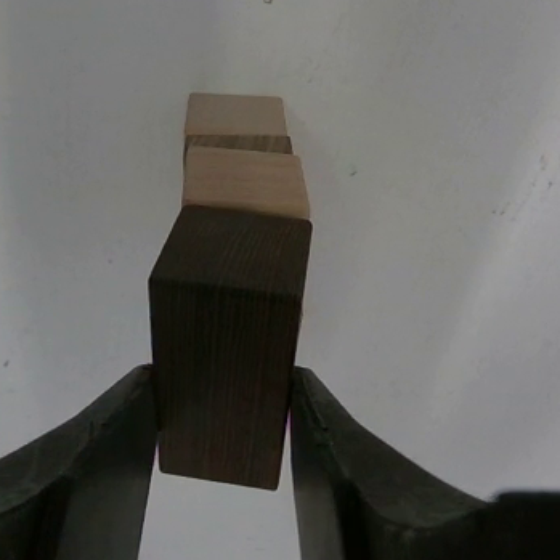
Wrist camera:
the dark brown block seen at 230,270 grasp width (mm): 29
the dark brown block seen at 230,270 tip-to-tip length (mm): 65
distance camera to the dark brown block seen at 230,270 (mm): 125
